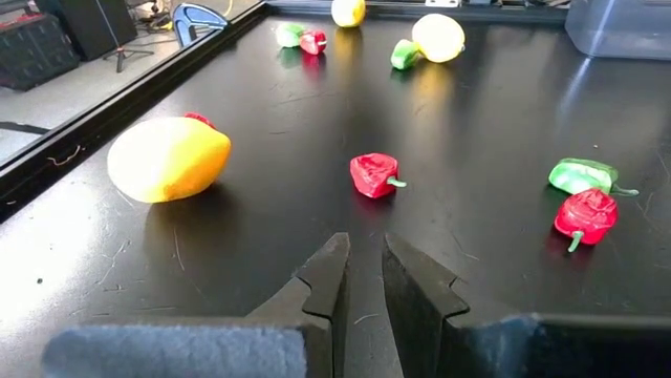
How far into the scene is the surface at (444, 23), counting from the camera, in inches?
About 15.4 inches.
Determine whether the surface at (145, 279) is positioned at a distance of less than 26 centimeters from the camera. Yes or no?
Yes.
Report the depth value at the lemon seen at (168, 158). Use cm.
About 22.1 centimeters.
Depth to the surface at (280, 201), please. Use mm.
About 248 millimeters.
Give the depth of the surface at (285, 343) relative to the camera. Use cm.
About 3.4 centimeters.
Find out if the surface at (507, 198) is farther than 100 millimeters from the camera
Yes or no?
Yes.
